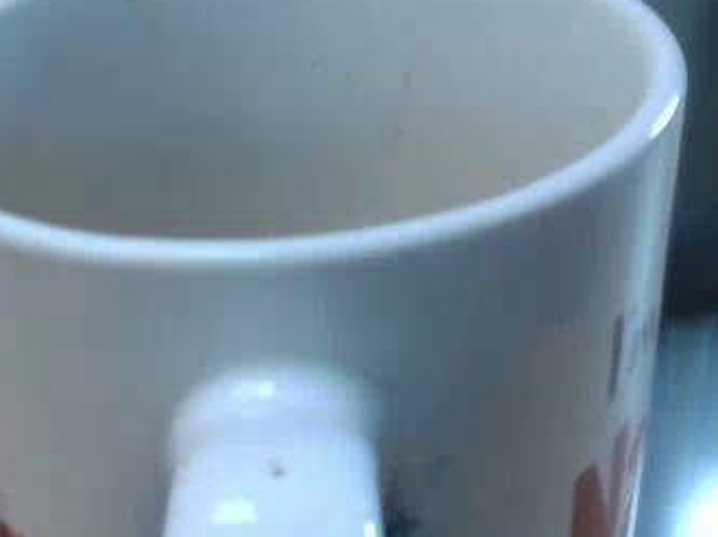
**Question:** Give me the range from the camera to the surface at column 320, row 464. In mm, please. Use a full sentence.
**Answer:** The surface at column 320, row 464 lies at roughly 105 millimeters from the camera.

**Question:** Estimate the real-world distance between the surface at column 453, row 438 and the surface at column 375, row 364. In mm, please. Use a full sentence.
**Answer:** The distance of the surface at column 453, row 438 from the surface at column 375, row 364 is about 13 millimeters.

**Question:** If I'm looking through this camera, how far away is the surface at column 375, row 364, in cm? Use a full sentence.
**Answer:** In this image, the depth of the surface at column 375, row 364 is roughly 11.7 centimeters.

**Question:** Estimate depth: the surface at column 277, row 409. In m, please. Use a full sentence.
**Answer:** Relative to the camera, the surface at column 277, row 409 sits at a depth of 0.111 meters.

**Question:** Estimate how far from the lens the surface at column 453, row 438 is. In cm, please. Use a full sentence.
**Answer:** The estimated depth of the surface at column 453, row 438 from the camera is 12.5 centimeters.

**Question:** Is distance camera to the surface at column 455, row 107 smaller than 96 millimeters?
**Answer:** No.

